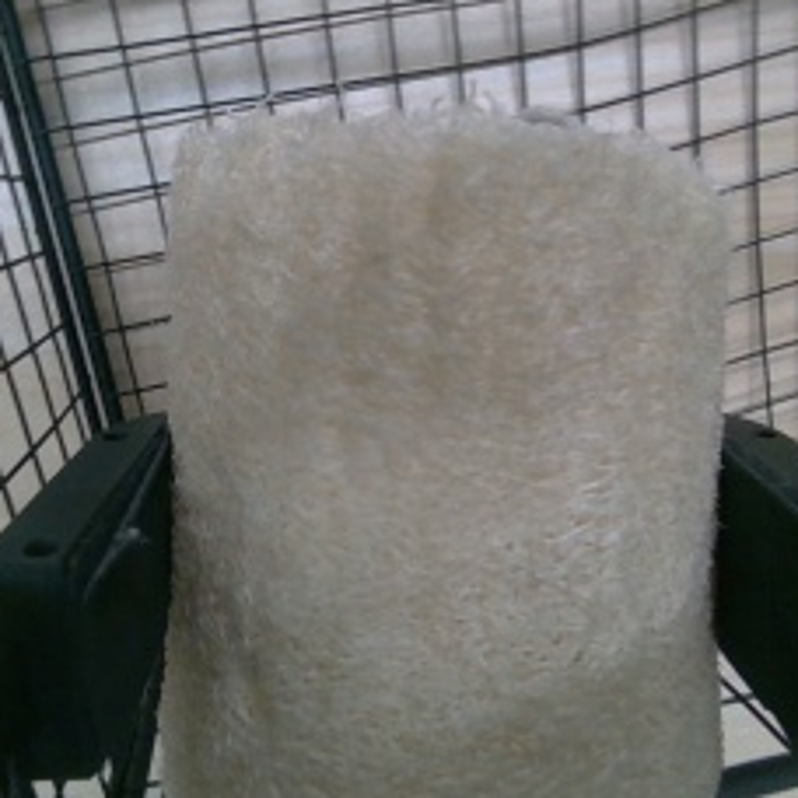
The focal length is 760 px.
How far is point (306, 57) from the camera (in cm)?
14.9
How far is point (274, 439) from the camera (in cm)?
7.4
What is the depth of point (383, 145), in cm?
6.8
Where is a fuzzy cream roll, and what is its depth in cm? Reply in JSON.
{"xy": [446, 267], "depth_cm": 6.9}
